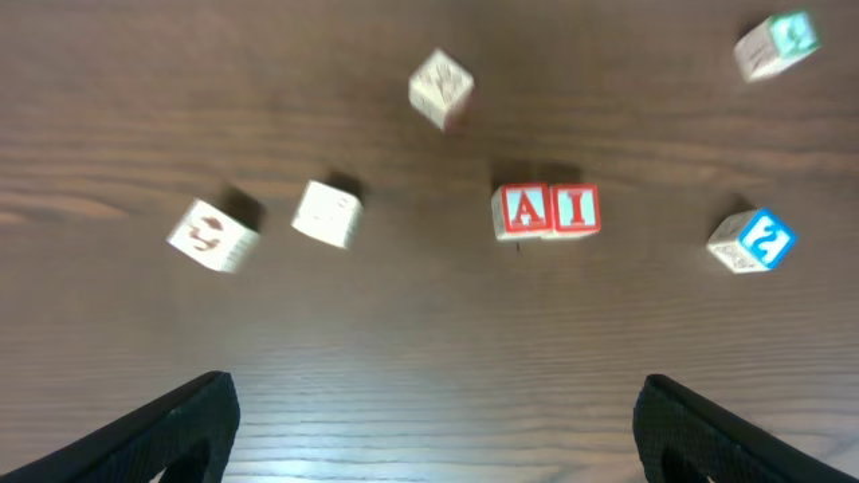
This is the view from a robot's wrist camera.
The block near <522, 212> lies roughly 186 millimetres from the fingertips.
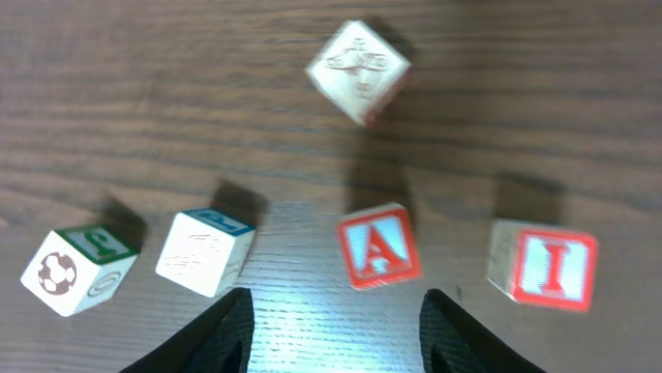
The blue-topped block lies roughly 77 millimetres from the fingertips.
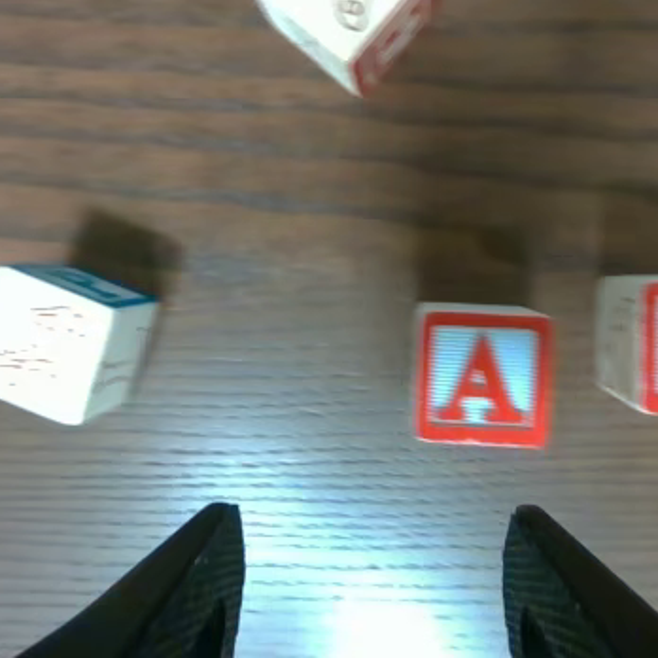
The block near <481, 377> lies roughly 52 millimetres from the fingertips.
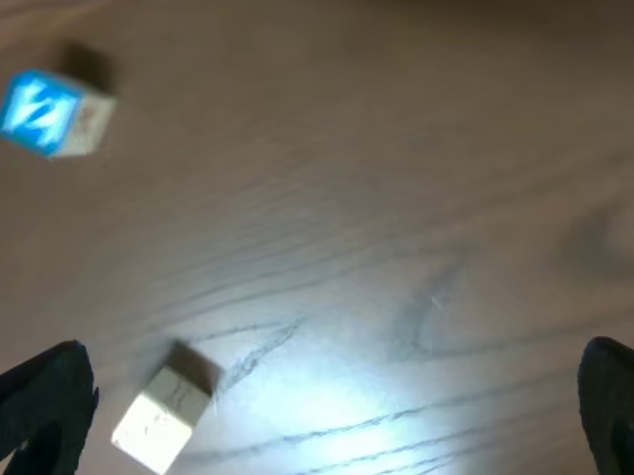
The white block near <162, 412> lies roughly 170 millimetres from the fingertips.
